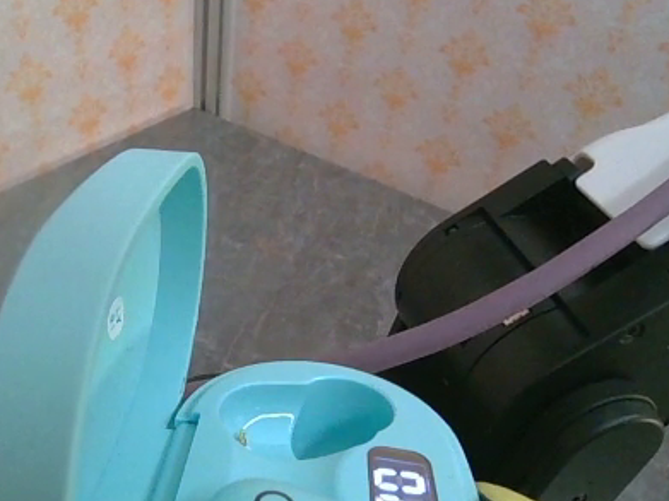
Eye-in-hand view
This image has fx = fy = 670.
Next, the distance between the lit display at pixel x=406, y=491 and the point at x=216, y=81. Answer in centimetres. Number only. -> 89.5
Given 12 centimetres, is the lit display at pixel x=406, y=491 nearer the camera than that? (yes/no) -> yes
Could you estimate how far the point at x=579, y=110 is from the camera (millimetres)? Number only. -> 723
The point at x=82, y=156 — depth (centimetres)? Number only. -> 78.0
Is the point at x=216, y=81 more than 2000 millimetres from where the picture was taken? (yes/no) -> no
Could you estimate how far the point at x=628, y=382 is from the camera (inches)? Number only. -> 6.8
